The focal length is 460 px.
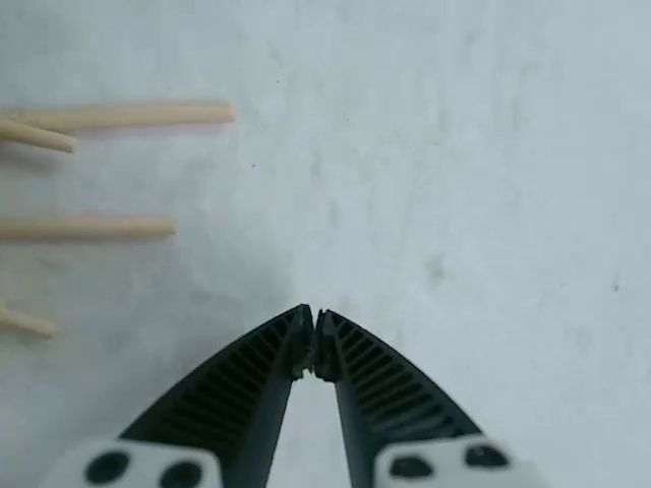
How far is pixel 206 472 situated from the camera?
0.074 m

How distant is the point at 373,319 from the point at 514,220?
0.067 m

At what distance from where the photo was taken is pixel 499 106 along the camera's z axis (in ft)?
0.564

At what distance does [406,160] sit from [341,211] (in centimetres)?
3.0

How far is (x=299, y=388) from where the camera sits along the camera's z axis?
0.144 metres

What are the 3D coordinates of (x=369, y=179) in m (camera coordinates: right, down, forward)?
(0.011, -0.022, 0.155)

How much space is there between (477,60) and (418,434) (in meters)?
0.138

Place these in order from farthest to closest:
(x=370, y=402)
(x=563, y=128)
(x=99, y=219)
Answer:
(x=563, y=128), (x=99, y=219), (x=370, y=402)

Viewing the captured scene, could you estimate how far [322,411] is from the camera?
0.146 metres

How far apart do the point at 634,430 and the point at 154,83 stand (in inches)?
8.61

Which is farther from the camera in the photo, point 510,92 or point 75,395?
point 510,92

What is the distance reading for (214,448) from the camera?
0.271 ft

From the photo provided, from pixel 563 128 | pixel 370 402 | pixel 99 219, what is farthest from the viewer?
pixel 563 128

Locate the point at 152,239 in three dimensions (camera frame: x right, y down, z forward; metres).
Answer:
(-0.054, -0.001, 0.134)

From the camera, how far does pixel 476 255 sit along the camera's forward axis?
167mm

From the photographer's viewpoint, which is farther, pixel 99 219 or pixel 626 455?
pixel 626 455

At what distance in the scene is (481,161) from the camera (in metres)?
0.169

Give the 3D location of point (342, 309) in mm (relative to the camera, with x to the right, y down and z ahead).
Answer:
(2, 21, 150)

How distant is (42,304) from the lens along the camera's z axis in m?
0.125

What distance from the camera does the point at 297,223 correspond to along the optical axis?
0.147 metres

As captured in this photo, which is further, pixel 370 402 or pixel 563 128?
pixel 563 128

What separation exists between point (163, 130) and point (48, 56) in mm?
35

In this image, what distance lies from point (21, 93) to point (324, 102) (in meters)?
0.086
